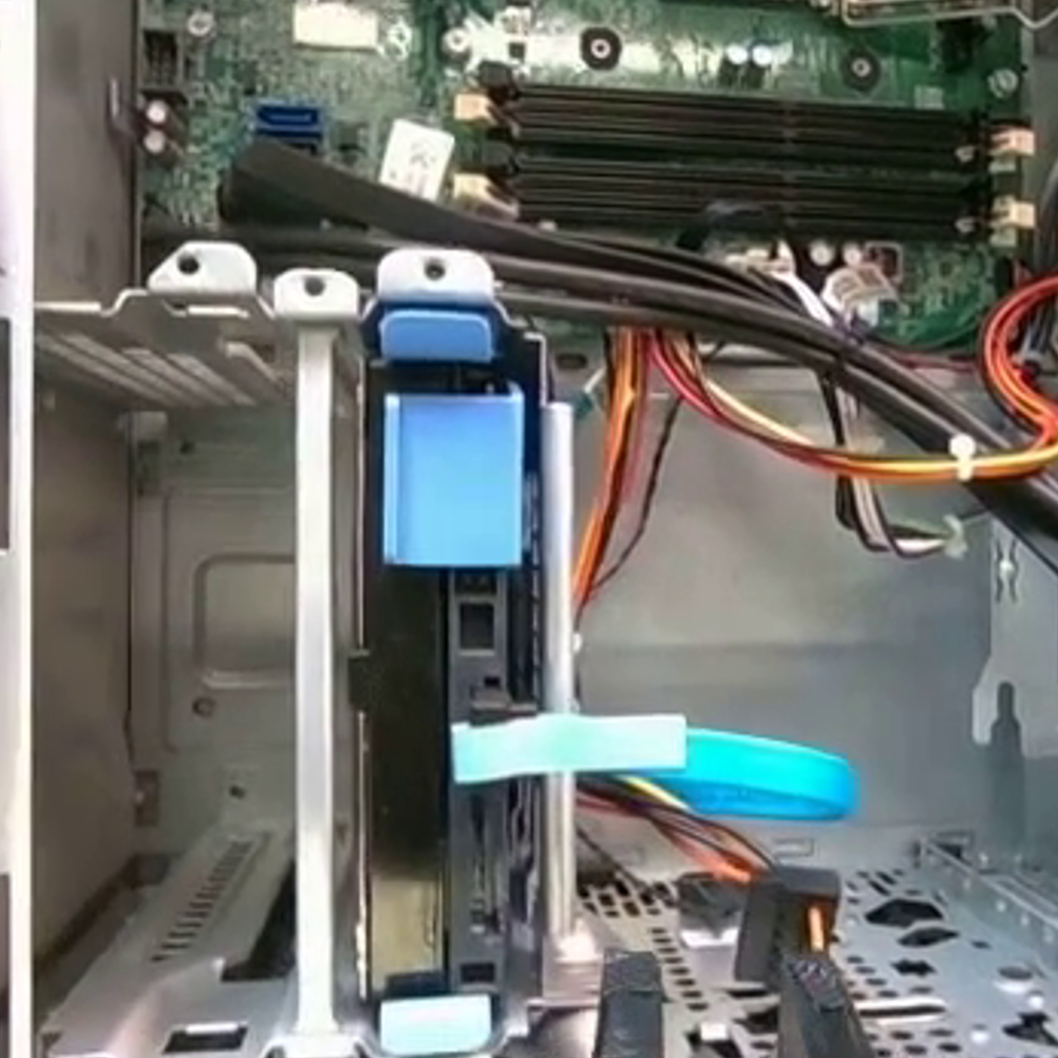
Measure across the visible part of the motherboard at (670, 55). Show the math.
Actual size ≈ 24.2 cm
Endpoints: (145, 44), (1023, 63)
Size in the image = sqrt((1023 - 145)^2 + (63 - 44)^2) = 878 px
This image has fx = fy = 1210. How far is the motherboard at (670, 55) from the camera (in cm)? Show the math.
Distance = focal length * actual size / size in the image = 1210 * 24.2 / 878 = 33.4 cm
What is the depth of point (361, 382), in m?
0.188
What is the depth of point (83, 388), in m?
0.270
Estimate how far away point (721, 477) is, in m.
0.356
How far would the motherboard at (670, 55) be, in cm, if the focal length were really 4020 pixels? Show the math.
Distance = focal length * actual size / size in the image = 4020 * 24.2 / 878 = 110.8 cm
